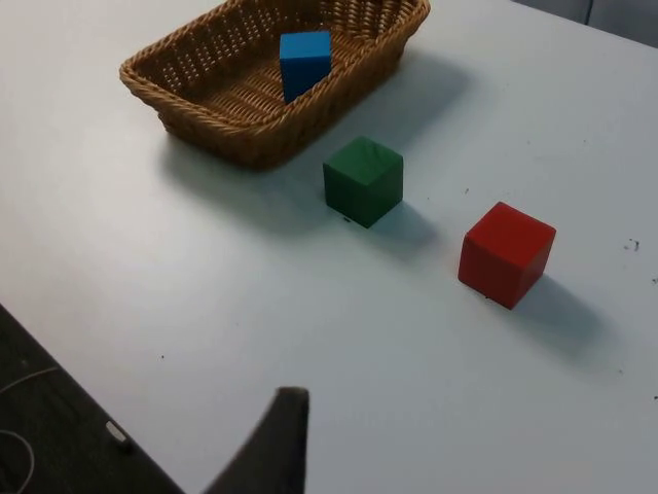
In this image, the depth of point [171, 267] is roughly fifty-three centimetres.
Between point [532, 336] and point [357, 79], the distance is thirty centimetres.
The distance from the camera to point [62, 29] is eighty centimetres.
Seen from the camera, point [649, 249] lies at a depth of fifty-one centimetres.
The real-world distance between point [62, 29] and point [212, 77] is approximately twenty-six centimetres.
The camera is separated from point [357, 79] by sixty-two centimetres.
The real-world distance between point [171, 267] and point [649, 249] is approximately thirty-nine centimetres.
Point [212, 77] appears at a camera distance of sixty-eight centimetres.
